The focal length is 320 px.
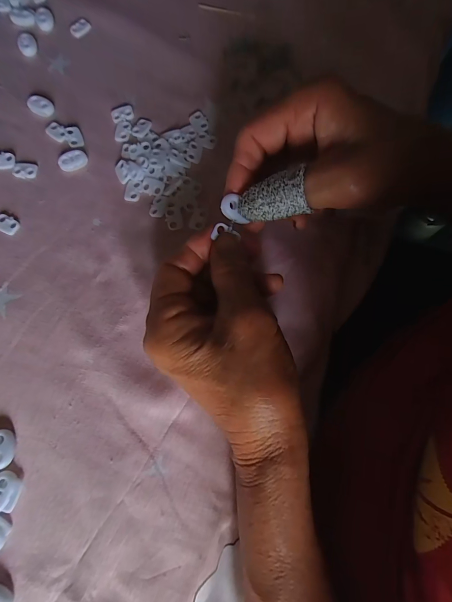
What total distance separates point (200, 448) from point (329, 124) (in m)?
0.204

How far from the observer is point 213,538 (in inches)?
7.56

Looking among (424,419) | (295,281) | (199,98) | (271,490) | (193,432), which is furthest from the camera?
(199,98)

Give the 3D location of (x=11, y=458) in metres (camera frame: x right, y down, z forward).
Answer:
(-0.132, 0.097, 0.199)

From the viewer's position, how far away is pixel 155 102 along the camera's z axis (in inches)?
10.83

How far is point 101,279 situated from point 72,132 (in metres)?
0.130

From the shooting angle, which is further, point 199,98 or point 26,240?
point 199,98

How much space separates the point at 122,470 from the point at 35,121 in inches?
10.96

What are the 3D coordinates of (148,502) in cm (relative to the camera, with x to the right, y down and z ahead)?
(-4.7, 12.2, 19.6)

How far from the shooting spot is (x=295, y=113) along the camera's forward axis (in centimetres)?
17.5

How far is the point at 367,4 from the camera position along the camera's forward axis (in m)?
0.292

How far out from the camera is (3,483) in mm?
193

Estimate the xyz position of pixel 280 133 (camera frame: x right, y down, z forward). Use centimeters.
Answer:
(3.1, -9.5, 18.3)

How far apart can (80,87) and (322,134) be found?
227 millimetres

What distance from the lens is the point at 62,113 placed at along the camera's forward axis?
0.270m

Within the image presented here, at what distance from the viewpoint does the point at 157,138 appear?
0.865 ft

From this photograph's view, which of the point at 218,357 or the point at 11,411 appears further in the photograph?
the point at 11,411

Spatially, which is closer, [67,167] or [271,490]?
[271,490]

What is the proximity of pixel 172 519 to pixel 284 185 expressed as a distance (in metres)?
0.205

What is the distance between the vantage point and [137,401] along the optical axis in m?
0.209

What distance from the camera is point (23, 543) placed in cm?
18.9

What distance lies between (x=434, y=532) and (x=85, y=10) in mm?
447

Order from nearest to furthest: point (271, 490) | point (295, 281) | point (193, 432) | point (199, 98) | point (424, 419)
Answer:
point (271, 490), point (424, 419), point (193, 432), point (295, 281), point (199, 98)
